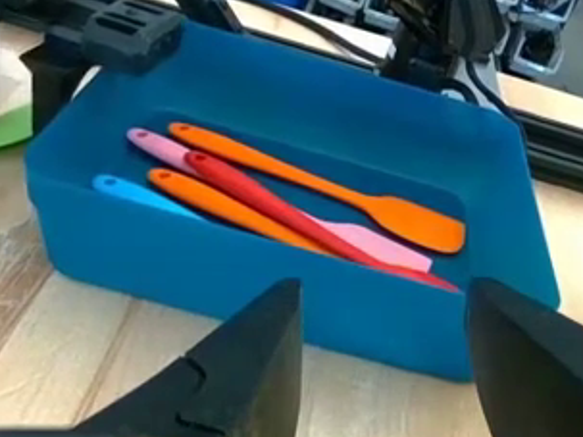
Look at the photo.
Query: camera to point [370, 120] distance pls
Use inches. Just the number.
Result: 17.0
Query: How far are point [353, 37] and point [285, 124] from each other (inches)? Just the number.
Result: 8.5
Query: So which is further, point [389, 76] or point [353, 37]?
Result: point [353, 37]
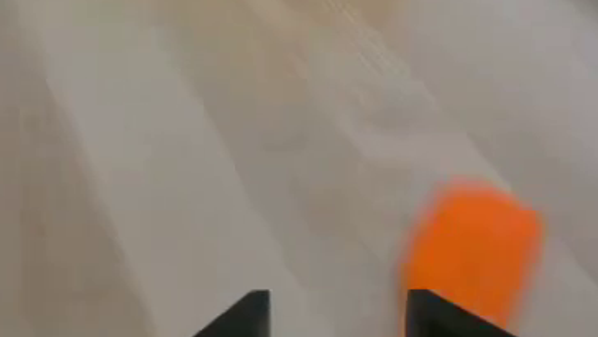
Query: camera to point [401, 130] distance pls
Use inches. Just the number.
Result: 8.4
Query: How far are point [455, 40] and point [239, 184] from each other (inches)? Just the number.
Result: 5.4
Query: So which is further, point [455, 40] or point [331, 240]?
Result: point [455, 40]
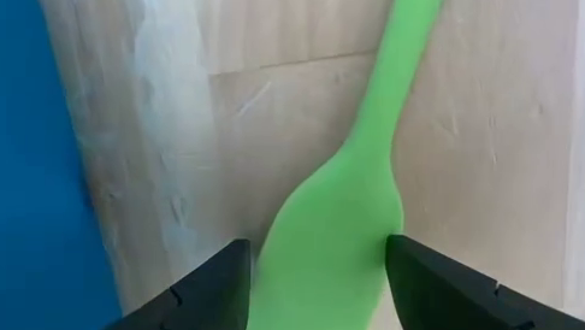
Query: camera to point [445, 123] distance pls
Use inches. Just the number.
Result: 4.1
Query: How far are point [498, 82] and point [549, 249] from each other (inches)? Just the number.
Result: 2.0
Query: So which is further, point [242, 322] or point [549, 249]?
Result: point [549, 249]
